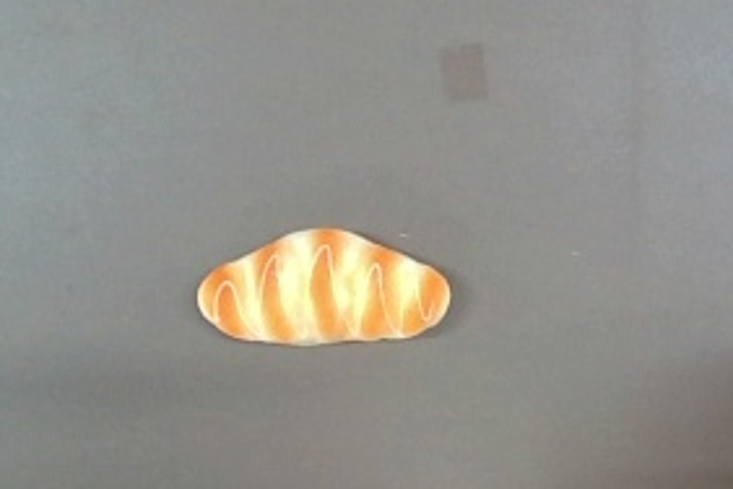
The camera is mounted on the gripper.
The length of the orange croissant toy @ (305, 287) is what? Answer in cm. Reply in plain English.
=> Probably 13.6 cm.
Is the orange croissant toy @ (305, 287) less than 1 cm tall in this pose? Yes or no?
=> No.
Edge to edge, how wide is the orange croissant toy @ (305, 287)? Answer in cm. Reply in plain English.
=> Looks like 6.1 cm.
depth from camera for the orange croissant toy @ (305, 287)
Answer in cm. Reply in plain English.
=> Roughly 54.5 cm from the viewpoint.
